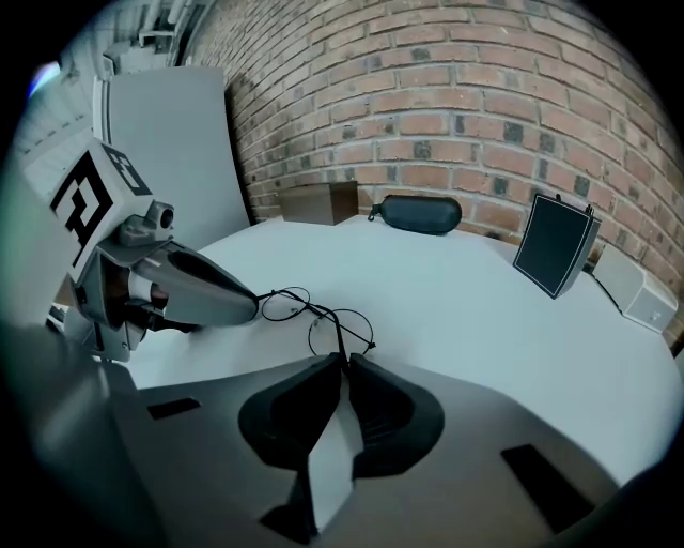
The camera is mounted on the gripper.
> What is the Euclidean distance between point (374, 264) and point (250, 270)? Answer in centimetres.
20.4 cm.
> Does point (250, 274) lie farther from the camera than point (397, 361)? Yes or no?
Yes.
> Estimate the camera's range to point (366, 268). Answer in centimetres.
22.2 cm.
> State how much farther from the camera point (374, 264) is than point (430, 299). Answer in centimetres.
6.3 cm.
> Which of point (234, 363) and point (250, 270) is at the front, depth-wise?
Point (234, 363).
